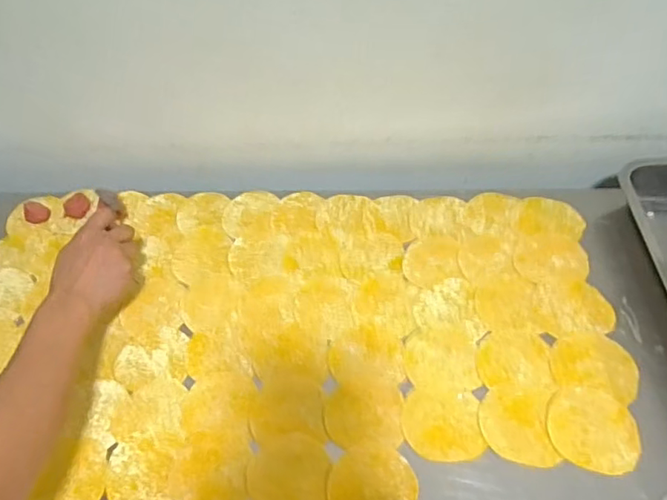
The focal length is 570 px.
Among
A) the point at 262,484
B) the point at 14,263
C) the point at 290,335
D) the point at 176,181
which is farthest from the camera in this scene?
the point at 176,181

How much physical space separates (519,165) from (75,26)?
615 mm

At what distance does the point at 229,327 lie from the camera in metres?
0.66

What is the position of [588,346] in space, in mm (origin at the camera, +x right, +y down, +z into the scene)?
(270, 102, 625)

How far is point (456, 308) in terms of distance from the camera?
0.66 metres

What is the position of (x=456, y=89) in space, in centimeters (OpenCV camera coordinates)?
(15.6, -20.4, 73.9)

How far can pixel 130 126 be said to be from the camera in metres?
0.80

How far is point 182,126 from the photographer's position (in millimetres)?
785

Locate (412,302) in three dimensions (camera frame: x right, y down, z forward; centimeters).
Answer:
(9.1, 6.0, 66.6)

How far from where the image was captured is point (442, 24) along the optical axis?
70.0 centimetres

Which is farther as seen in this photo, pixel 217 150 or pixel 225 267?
pixel 217 150

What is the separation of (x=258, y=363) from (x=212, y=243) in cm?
18.3

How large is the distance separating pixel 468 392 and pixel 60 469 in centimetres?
41.8

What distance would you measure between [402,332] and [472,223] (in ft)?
0.61

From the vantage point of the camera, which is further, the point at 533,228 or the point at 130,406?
the point at 533,228

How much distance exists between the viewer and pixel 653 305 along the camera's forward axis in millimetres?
651

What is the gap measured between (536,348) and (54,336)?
19.31 inches

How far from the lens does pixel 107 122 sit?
2.615ft

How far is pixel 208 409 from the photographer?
596 millimetres

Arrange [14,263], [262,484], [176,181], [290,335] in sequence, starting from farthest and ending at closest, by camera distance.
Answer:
1. [176,181]
2. [14,263]
3. [290,335]
4. [262,484]

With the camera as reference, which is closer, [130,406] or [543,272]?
[130,406]

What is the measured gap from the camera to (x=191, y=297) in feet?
2.23

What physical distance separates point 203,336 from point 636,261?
510mm
